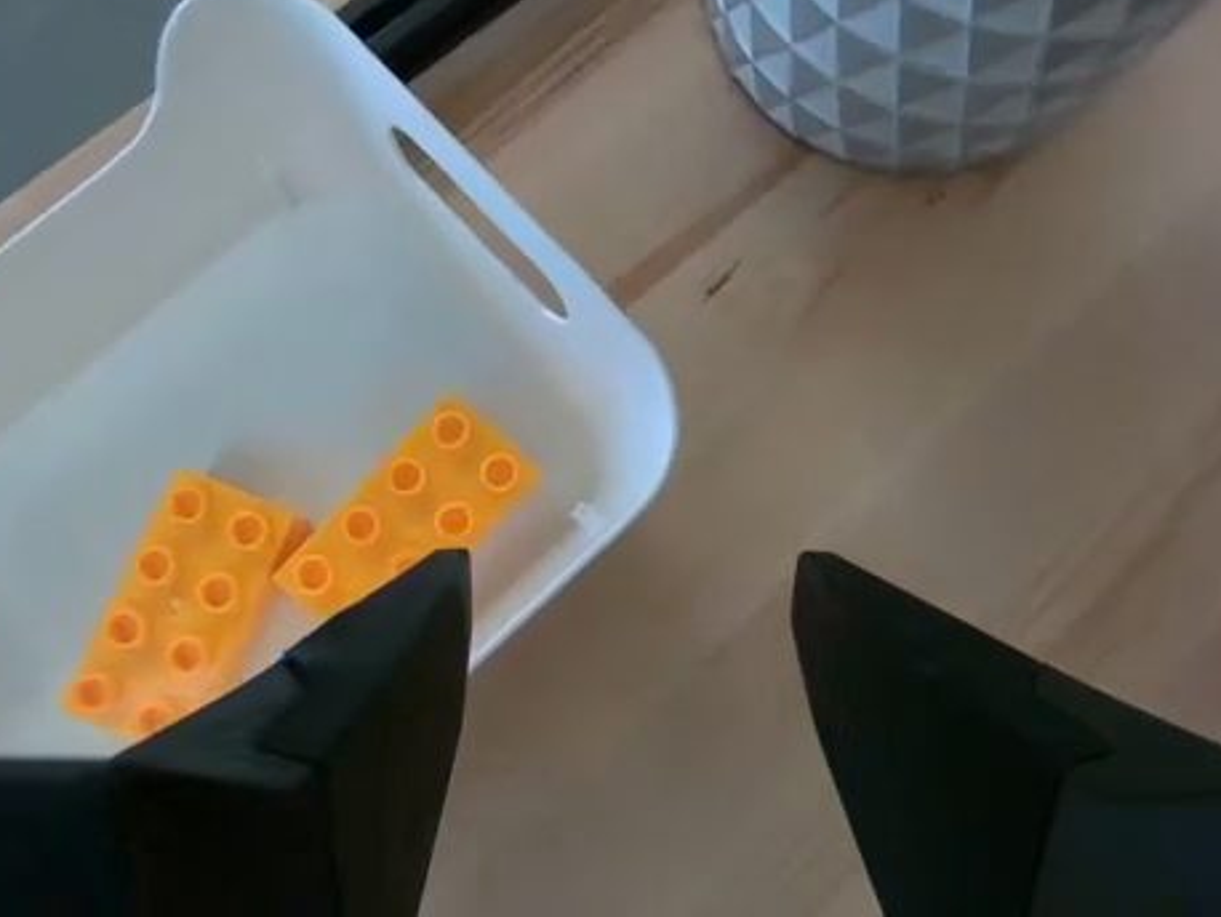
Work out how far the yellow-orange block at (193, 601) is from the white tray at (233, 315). ~0.081 m
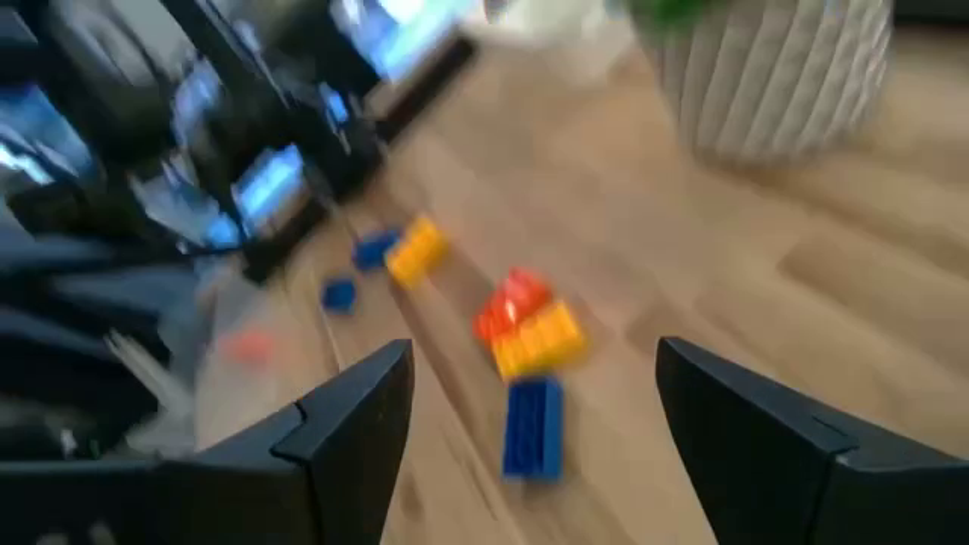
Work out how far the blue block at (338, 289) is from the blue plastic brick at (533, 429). ~0.306 m
